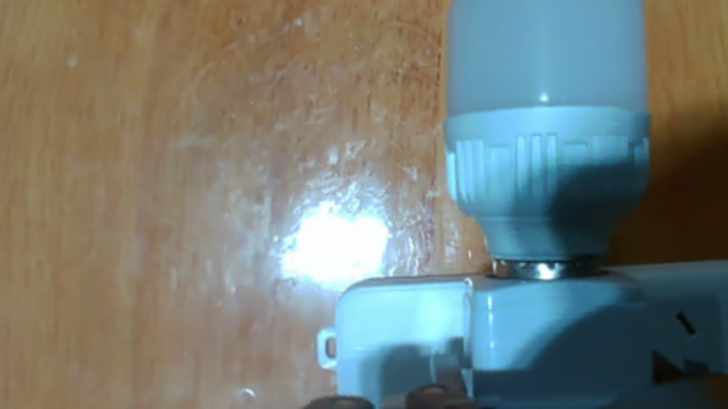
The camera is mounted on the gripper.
Prompt: depth of the point at [217, 383]
Report lengths in mm.
Response: 279 mm

Prompt: How far from the camera would you say the point at [193, 136] is, in mm?
Response: 284 mm

Prompt: 200 mm — is the point at [616, 311] closer than that to the camera?
Response: yes

Prompt: Tell me how far into the scene the point at [300, 90] sits, measured from the camera. Report lengths in mm.
Response: 281 mm

Prompt: Say the depth of the point at [36, 247]. Report lengths in mm.
Response: 287 mm

